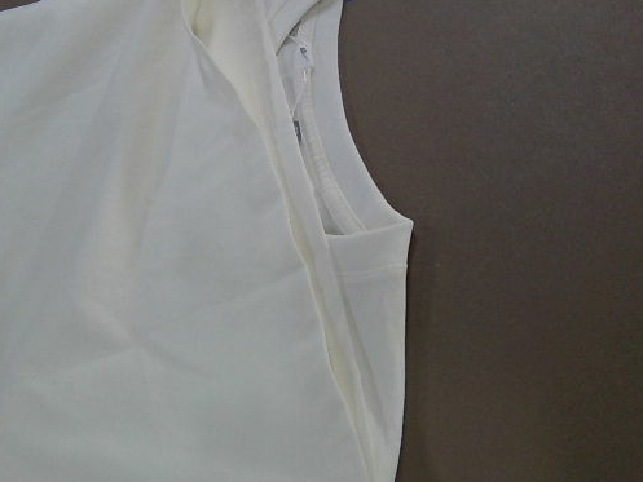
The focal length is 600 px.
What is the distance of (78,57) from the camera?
0.462m

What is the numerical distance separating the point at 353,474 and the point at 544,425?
0.085 metres

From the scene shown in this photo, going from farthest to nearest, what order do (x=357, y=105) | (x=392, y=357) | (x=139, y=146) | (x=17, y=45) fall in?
1. (x=17, y=45)
2. (x=139, y=146)
3. (x=357, y=105)
4. (x=392, y=357)

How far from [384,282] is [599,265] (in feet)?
0.311

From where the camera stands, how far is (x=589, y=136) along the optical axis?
28.0 centimetres

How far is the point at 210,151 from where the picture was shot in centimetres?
37.0

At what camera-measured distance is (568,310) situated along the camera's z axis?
26.1 cm

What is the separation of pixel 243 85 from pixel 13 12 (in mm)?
297

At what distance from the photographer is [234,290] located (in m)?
0.331

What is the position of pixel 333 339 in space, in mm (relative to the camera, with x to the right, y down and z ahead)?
(6, 49, 299)

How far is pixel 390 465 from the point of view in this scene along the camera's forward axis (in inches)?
10.62

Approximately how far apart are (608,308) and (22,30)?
50.7 cm

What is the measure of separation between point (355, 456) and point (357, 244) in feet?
0.332

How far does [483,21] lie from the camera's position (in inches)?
12.67

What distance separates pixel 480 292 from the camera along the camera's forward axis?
0.278 meters

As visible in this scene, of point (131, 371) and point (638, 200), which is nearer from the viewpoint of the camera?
point (638, 200)

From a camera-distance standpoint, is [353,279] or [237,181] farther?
[237,181]

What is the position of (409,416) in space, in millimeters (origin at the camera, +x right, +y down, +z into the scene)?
(39, 79, 274)

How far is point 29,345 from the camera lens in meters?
0.385

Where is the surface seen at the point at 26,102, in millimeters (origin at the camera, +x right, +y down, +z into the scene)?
(-239, -112, 471)

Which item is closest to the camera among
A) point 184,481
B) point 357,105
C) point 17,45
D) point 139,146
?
point 184,481

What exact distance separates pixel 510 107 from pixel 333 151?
0.095 metres

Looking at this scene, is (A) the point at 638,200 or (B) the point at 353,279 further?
(B) the point at 353,279
